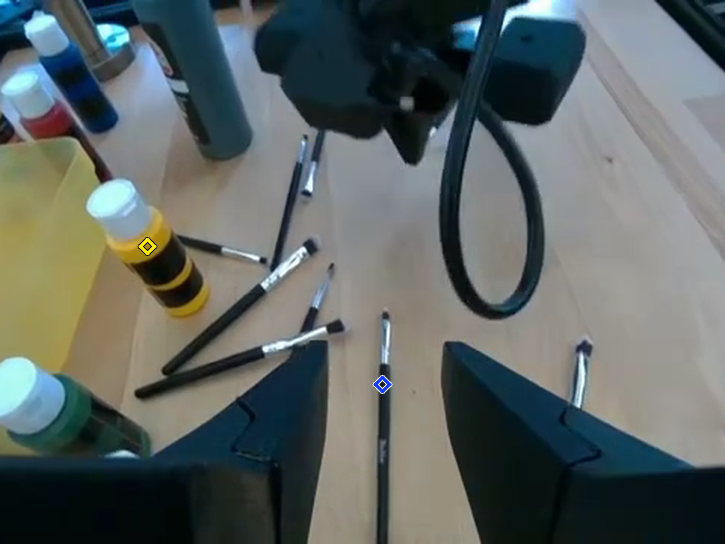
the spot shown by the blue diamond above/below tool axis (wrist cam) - 9.6 centimeters down
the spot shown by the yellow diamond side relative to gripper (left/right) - left
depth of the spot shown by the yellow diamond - 27.4 centimeters
